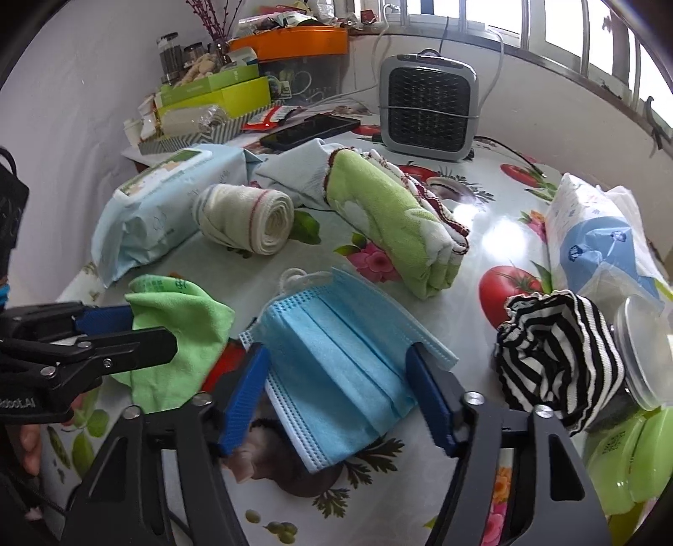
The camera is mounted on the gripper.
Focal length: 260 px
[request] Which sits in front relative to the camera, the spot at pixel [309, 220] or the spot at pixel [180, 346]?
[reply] the spot at pixel [180, 346]
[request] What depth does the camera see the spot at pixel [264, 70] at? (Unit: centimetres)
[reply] about 44.2 cm
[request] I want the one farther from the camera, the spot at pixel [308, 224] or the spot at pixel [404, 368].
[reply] the spot at pixel [308, 224]
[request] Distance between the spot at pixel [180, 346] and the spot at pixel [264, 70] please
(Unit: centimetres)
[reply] about 62.6 cm
